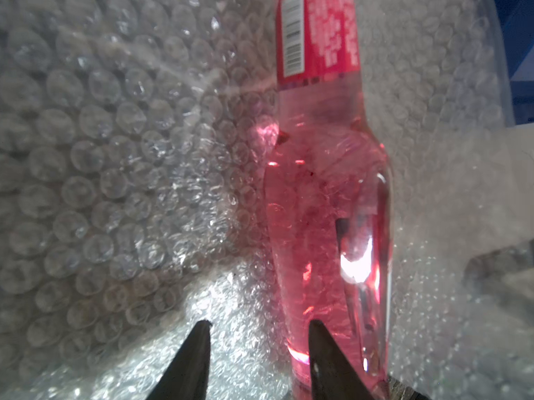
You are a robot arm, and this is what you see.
the bubble wrap at (102, 130) lateral side relative to the gripper = left
the bubble wrap at (102, 130) up/down offset (gripper frame) = 0.07 meters up
the bubble wrap at (102, 130) depth along approach from the jaw tips = 0.02 meters
